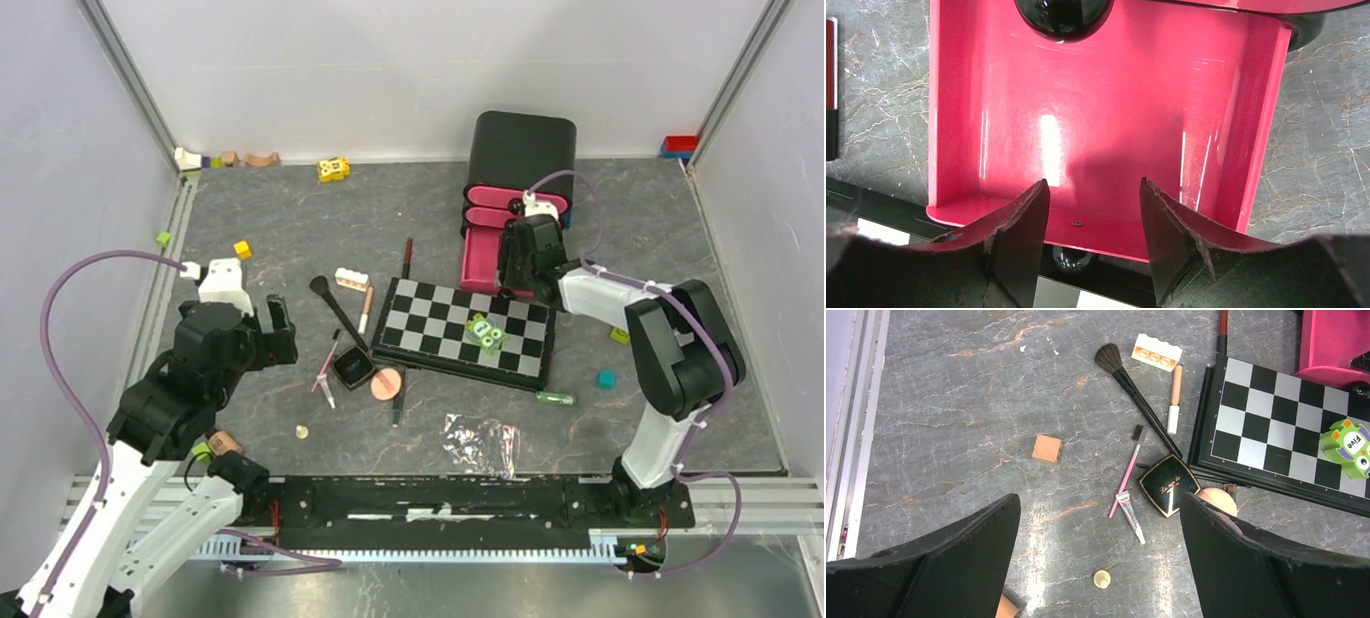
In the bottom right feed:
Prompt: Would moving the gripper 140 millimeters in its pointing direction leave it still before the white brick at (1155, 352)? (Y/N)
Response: Y

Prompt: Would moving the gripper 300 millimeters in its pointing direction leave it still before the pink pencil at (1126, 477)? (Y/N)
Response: N

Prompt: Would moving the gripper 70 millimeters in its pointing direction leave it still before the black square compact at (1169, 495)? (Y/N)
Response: Y

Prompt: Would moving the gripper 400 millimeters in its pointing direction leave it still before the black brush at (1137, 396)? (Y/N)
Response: N

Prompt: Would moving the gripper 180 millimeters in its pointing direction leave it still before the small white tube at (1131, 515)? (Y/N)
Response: N

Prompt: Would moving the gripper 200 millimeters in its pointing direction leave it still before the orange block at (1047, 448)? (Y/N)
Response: N

